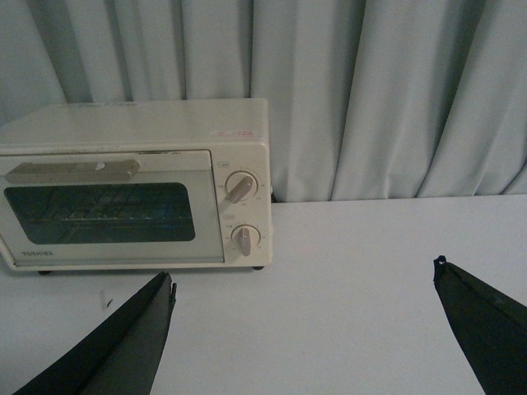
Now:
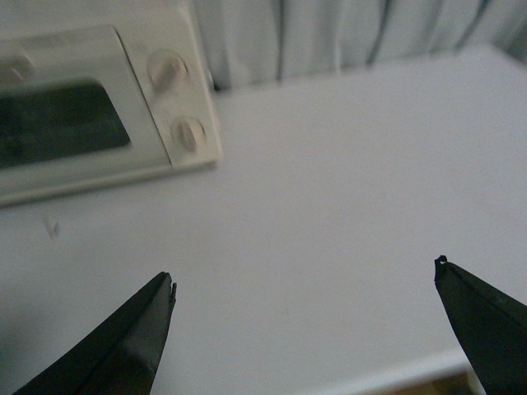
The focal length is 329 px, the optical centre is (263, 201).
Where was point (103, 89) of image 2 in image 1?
[186, 193]
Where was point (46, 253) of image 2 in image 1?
[96, 324]
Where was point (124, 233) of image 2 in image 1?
hidden
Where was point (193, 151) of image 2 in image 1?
[247, 254]
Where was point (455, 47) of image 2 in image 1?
[501, 192]
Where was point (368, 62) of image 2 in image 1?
[415, 195]
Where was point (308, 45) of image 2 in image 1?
[360, 175]
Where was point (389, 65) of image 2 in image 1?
[435, 200]
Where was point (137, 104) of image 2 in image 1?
[210, 209]
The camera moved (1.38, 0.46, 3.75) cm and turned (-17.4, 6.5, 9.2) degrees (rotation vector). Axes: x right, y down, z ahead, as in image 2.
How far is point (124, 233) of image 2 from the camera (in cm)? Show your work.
Match in image 1: hidden, so can't triangulate
Depth ~ 39.4 cm
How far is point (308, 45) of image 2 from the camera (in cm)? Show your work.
Match in image 1: (360, 175)
Lens distortion: small
Without the rotation = (360, 175) rotated by (17.4, -6.5, -9.2) degrees = (313, 58)
Parallax in y = 58 - 45 = 13 px
Pixels from centre = 58 - 201 = -143 px
Depth = (focal length * move down - pixels from centre * move ahead) / parallax = (329 * 0.46 - (-143) * 3.75) / 13 = (151.34 - (-536.25)) / 13 = 687.59 / 13 = 52.9 cm
